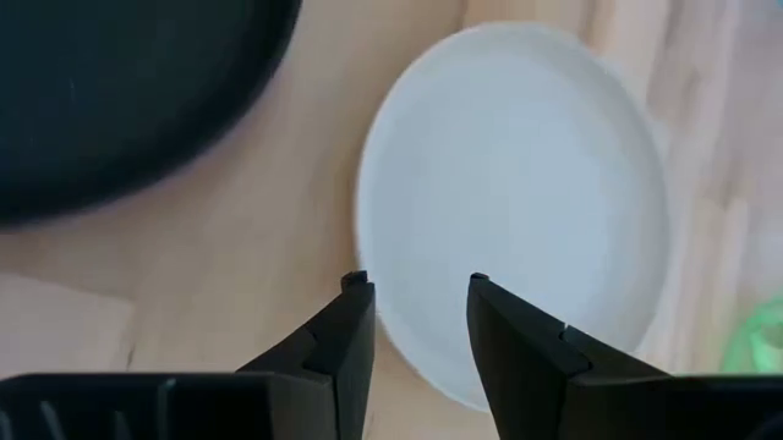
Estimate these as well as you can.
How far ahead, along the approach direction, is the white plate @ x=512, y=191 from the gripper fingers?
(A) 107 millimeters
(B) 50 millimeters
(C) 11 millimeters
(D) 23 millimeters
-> A
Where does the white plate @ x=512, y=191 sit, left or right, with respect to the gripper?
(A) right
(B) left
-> A
